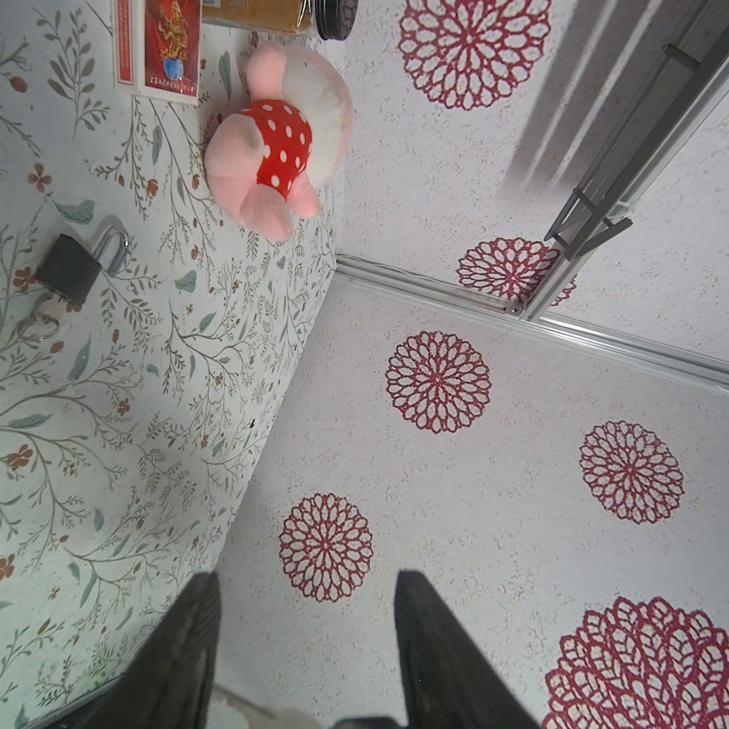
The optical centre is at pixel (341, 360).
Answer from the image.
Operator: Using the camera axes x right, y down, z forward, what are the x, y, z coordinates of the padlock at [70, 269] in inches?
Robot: (-5.3, -1.9, 9.1)
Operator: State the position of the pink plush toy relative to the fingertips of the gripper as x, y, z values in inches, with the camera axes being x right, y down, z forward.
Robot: (-1.0, -8.3, 9.2)
